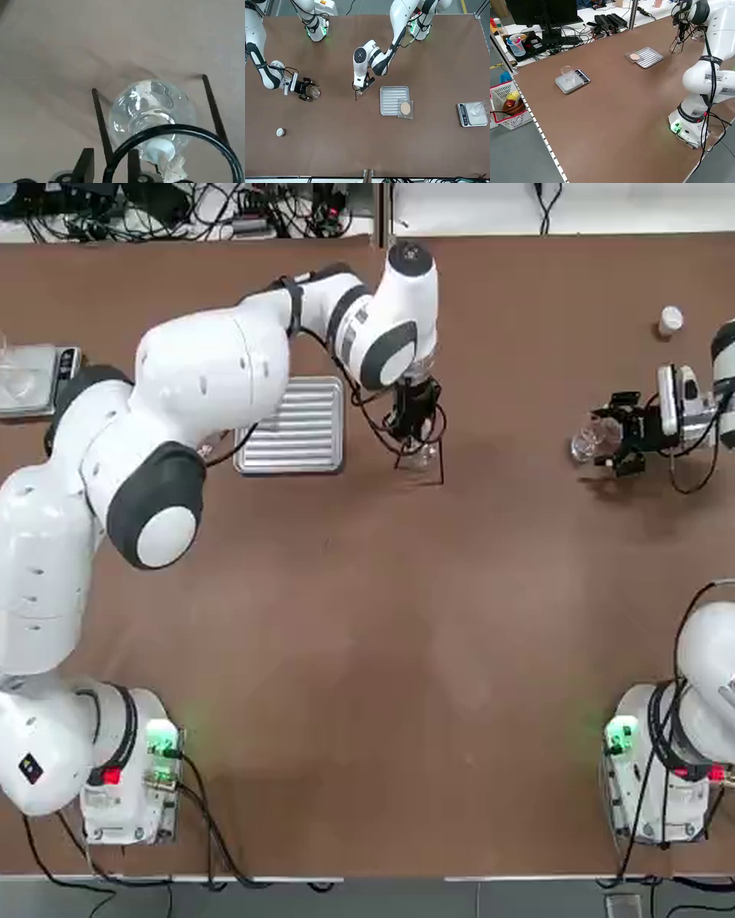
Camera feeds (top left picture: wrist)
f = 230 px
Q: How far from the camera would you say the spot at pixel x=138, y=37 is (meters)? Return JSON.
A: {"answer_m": 0.231}
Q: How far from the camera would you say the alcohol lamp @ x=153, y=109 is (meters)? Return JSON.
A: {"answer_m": 0.224}
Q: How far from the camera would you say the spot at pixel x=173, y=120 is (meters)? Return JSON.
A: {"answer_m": 0.216}
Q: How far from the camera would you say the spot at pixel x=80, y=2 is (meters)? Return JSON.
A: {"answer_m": 0.223}
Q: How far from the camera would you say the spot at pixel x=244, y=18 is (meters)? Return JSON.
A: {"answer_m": 0.224}
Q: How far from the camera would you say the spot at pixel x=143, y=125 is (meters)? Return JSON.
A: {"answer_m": 0.209}
